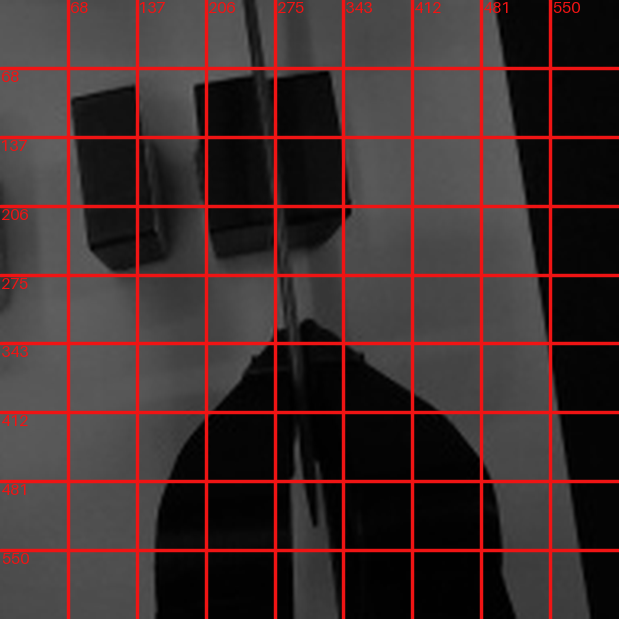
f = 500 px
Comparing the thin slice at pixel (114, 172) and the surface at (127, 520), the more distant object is the surface at (127, 520).
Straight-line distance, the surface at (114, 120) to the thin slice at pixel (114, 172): 1.1 centimeters.
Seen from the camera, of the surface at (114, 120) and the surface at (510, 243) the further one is the surface at (510, 243).
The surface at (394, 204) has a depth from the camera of 17.3 centimeters.
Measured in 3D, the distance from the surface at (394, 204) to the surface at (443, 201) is 1.7 centimeters.
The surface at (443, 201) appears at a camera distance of 17.5 centimeters.
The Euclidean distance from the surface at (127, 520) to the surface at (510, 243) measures 14.6 centimeters.
